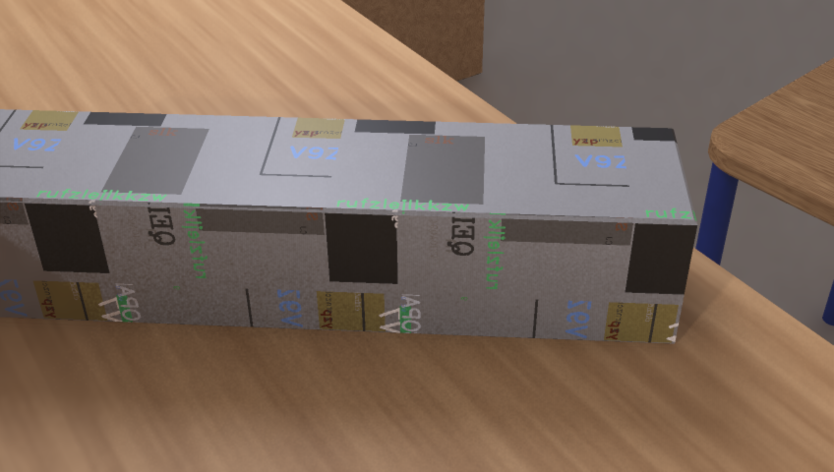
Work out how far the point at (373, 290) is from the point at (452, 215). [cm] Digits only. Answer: 2.9
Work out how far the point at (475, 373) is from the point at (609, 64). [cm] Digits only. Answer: 194.4
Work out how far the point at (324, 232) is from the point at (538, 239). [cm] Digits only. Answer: 4.8
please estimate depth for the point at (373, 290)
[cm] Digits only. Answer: 24.2
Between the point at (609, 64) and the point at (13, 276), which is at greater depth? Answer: point at (609, 64)
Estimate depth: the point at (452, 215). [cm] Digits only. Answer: 22.8
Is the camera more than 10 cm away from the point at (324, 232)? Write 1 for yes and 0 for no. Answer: 1
